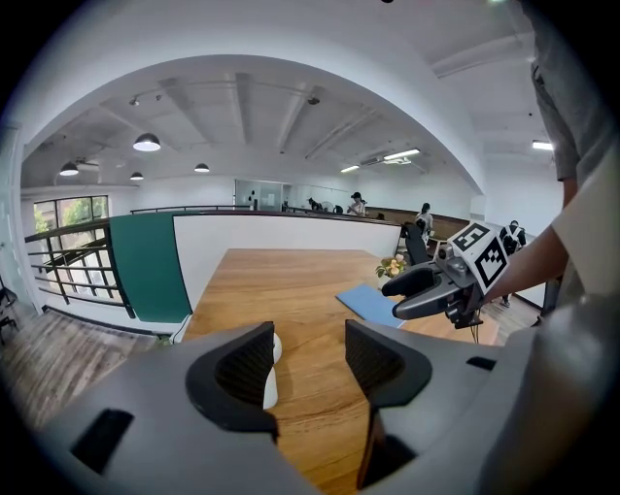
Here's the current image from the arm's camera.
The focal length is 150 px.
(1) How far does the camera sit from pixel (192, 191)? Report lengths in feet. Roughly is fine. Reply in plain English.
Solution: Somewhere near 15 ft.
(2) In terms of distance from the camera, does pixel (308, 155) exceed the blue notebook at (368, 302)? Answer yes or no.
Solution: yes
(3) Depth reading at pixel (327, 178)? Report lengths in feet. Roughly is fine. Reply in plain English.
Solution: Approximately 21 ft.
